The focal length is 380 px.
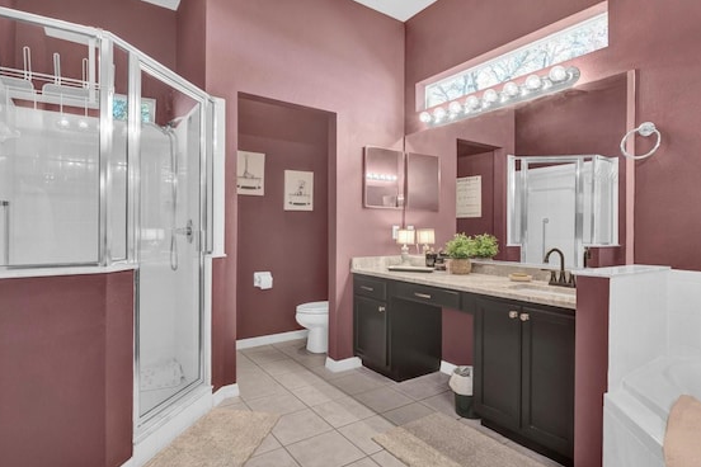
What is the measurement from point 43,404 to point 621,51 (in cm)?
345

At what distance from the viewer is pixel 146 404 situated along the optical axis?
214 cm

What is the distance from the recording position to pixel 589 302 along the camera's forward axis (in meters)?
1.67

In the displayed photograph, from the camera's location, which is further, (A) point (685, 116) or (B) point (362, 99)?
(B) point (362, 99)

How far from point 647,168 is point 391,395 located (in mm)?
2168

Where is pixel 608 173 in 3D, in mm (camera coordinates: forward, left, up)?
(2202, -1508, 352)

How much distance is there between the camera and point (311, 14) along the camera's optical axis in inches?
126

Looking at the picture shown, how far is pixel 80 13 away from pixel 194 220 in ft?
7.09

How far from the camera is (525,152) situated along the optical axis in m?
2.65

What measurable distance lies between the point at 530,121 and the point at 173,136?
2.53 metres

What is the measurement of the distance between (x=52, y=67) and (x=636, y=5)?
372 cm

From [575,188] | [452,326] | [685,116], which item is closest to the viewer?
[685,116]

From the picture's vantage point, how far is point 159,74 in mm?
2219

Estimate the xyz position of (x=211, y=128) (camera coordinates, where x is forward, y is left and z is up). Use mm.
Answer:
(2682, 979, 738)

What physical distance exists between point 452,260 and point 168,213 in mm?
2158

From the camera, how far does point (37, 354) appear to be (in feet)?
5.46

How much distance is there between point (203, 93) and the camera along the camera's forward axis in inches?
102

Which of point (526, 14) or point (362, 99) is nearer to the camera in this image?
point (526, 14)

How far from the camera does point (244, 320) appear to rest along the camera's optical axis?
3927mm

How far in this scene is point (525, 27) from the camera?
2.73m

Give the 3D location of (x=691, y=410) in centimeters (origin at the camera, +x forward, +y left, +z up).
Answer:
(147, -132, -69)

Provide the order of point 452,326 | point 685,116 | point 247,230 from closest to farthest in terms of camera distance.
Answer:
point 685,116
point 452,326
point 247,230

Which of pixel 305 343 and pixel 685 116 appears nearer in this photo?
pixel 685 116
